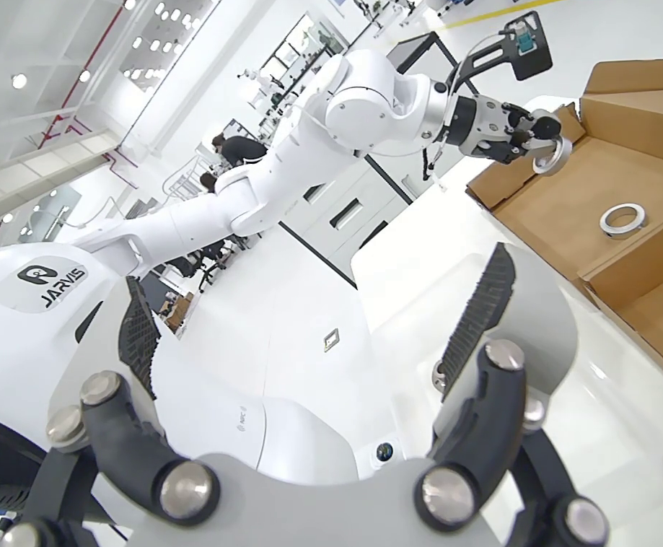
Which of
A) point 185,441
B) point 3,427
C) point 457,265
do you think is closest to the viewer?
point 3,427

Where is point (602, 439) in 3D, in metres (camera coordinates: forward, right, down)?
(0.325, 0.255, 0.157)

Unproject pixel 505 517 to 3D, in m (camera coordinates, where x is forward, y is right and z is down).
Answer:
(0.346, 0.171, 0.243)

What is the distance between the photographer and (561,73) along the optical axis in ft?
6.55

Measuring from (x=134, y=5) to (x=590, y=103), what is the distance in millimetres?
6370

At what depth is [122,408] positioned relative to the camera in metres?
0.08

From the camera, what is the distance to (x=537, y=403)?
0.08 metres

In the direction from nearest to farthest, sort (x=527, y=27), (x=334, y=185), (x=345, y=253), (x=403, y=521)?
(x=403, y=521) → (x=527, y=27) → (x=334, y=185) → (x=345, y=253)

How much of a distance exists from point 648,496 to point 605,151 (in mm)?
485

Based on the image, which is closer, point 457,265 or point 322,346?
point 457,265

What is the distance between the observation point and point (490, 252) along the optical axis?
22.99 inches

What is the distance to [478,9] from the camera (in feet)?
12.32

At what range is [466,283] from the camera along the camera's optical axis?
0.58m

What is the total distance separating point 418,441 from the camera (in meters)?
0.47

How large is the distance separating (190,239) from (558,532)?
53.5 centimetres

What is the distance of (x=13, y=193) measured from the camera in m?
4.55

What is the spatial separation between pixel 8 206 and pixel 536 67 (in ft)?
21.30

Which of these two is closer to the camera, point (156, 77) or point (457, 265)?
point (457, 265)

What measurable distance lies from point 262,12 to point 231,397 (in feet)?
20.09

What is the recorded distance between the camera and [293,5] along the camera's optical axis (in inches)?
192.46

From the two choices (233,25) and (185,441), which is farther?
(233,25)

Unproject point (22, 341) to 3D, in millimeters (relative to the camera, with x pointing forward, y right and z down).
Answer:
(299, -281, 62)

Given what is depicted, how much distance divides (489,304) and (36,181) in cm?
661.9
